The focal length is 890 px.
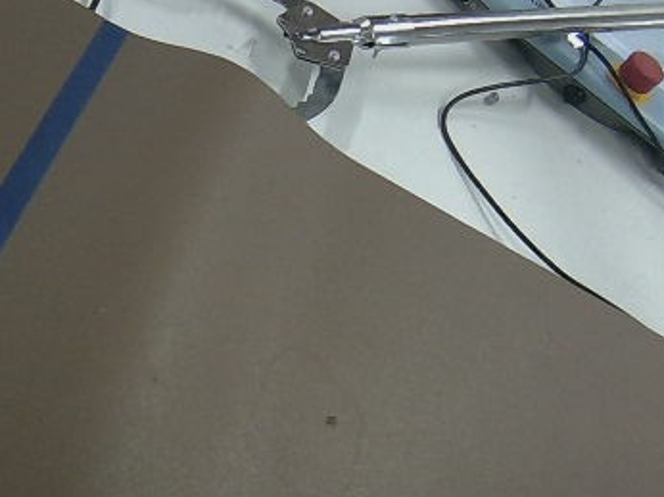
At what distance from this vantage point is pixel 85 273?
267 millimetres

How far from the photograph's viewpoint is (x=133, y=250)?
281 millimetres

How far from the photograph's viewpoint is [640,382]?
1.219 feet

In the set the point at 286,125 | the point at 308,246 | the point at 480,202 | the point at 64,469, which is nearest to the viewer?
the point at 64,469

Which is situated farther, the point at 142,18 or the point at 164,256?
the point at 142,18

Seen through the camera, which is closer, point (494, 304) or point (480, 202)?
point (494, 304)

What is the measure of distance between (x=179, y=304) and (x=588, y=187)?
1.380ft

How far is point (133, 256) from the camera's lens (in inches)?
11.00

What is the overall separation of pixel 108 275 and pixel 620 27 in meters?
0.50

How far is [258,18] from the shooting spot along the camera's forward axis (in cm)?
55.6

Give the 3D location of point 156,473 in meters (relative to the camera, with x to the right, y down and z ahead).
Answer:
(-0.049, 0.063, 0.243)

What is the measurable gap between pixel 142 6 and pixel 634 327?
31.4 cm

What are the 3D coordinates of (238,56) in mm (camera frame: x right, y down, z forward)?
(-55, -112, 530)

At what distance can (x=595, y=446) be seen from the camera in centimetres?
33.8

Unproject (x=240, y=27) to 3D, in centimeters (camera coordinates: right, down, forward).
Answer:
(-5.5, -13.1, 54.3)

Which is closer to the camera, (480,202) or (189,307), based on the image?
(189,307)

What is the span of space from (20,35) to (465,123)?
0.35m

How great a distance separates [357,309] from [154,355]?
0.269 ft

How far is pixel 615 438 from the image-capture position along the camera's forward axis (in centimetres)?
34.6

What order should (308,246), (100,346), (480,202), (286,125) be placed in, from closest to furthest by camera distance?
(100,346) → (308,246) → (286,125) → (480,202)

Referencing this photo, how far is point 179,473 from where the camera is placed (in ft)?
0.81

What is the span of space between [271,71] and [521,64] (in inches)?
8.69

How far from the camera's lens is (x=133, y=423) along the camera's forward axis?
24.7 cm
